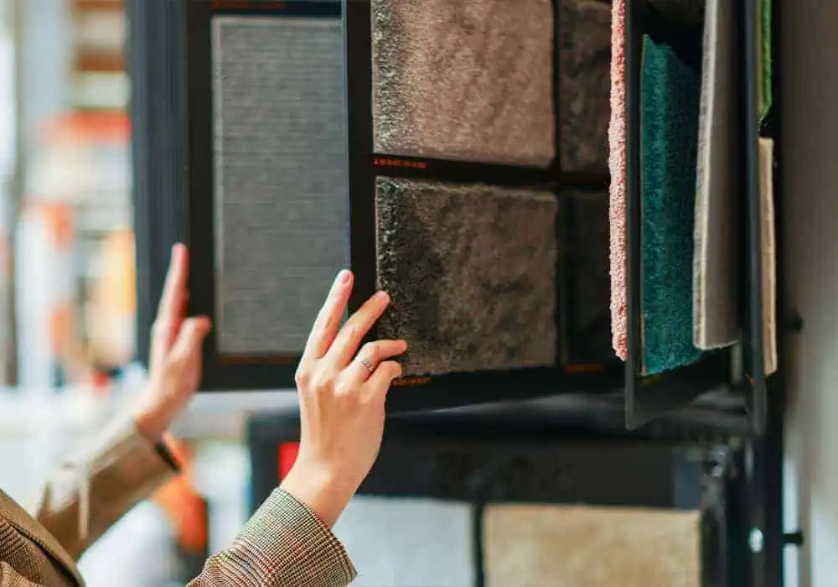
(1) Which one is more in the foreground, the beige carpet sample seen at column 768, row 257 or the spot at column 404, row 441?
A. the spot at column 404, row 441
B. the beige carpet sample seen at column 768, row 257
Solution: B. the beige carpet sample seen at column 768, row 257
(2) Tell me the distance from the camera to the carpet sample seen at column 277, row 178.
A. 3591 millimeters
B. 1174 millimeters
C. 2053 millimeters
Solution: B. 1174 millimeters
(3) How far away does the spot at column 671, row 310 sit from the point where this was shot?
A. 521 millimeters
B. 283 millimeters
C. 1766 millimeters
D. 960 millimeters
Solution: D. 960 millimeters
(4) Looking at this photo, what's the depth of the spot at column 375, row 247?
A. 993 millimeters
B. 2125 millimeters
C. 4549 millimeters
D. 464 millimeters
Solution: A. 993 millimeters
